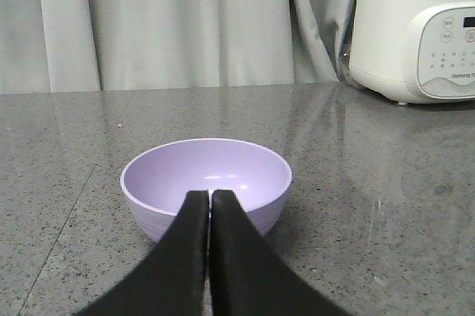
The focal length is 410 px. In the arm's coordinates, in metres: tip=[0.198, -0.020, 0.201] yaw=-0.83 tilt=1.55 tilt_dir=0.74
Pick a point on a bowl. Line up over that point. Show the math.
Bowl: at (195, 172)
Spot straight below the gripper: below the image
Offset right in the image: about -0.008 m
Offset up in the image: about 0.234 m
Image right, in the arm's axes = (cos(yaw), sin(yaw)) = (cos(-0.83), sin(-0.83)) = (0.675, -0.738)
Image up, in the arm's axes = (-sin(yaw), cos(yaw)) = (0.738, 0.675)
Move = offset right * image right + offset up * image up = -0.008 * (0.675, -0.738) + 0.234 * (0.738, 0.675) = (0.167, 0.164) m
Goal = tip + move = (0.198, -0.020) + (0.167, 0.164) = (0.365, 0.144) m
Length of the move = sqrt(0.167^2 + 0.164^2) = 0.234 m
Lined up before moving (within 0.02 m)? 0.234 >= 0.02, so no
